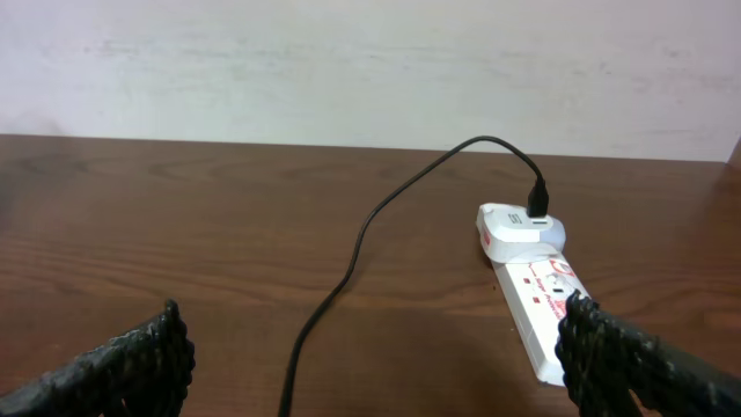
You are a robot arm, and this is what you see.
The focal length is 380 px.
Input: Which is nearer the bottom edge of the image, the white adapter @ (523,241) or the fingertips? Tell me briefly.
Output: The fingertips are nearer the bottom of the image than the white adapter @ (523,241).
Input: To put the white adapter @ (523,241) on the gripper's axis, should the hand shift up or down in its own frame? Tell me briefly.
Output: Go down.
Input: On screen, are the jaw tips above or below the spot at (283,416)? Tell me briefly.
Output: In the photo, the jaw tips are above the spot at (283,416).
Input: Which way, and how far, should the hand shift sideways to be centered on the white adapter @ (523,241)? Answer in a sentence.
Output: Laterally, the white adapter @ (523,241) lies away from the gripper tips by 13.5 centimeters to the right.
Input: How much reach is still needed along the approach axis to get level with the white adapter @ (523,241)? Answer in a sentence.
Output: The forward distance from the fingertips along the approach axis to the white adapter @ (523,241) is 21.3 centimeters.
